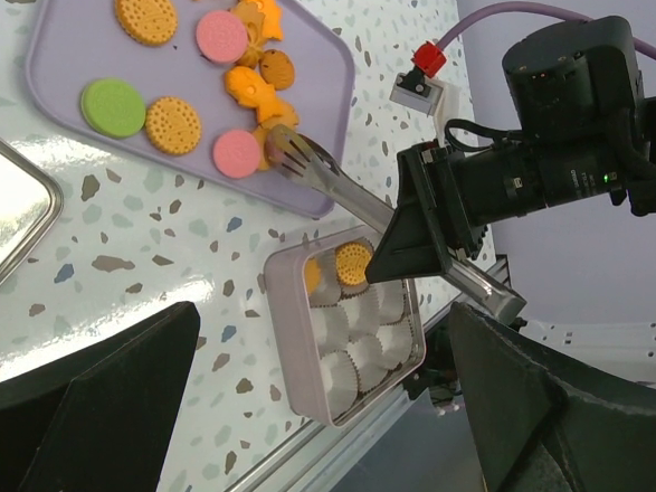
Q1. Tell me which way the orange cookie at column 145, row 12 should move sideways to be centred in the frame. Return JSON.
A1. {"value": "right"}

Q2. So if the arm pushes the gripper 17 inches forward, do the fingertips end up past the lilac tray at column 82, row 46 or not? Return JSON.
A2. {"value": true}

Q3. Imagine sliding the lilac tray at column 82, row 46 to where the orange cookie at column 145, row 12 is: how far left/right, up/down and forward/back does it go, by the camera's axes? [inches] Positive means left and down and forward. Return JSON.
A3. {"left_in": -1.4, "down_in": -1.5, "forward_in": 1.0}

